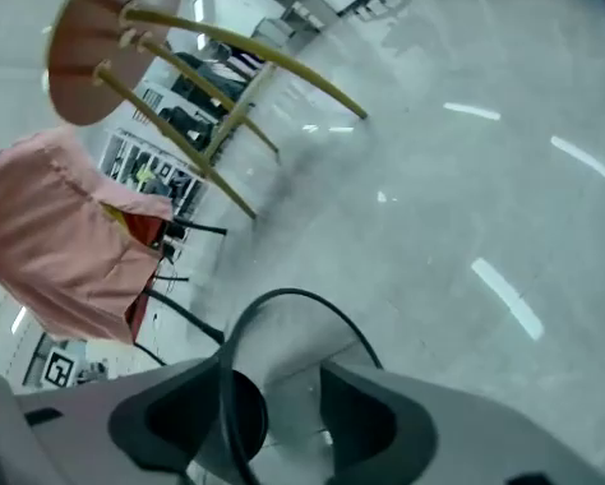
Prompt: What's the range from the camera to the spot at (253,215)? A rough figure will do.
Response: About 734mm.

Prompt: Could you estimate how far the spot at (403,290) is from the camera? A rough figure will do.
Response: About 269mm.

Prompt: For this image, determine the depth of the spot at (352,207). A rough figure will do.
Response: About 412mm.

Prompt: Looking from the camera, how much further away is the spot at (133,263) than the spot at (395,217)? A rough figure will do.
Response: About 91mm.

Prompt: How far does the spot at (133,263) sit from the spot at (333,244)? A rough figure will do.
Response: About 545mm.

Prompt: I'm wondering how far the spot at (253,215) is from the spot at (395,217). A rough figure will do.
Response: About 537mm.

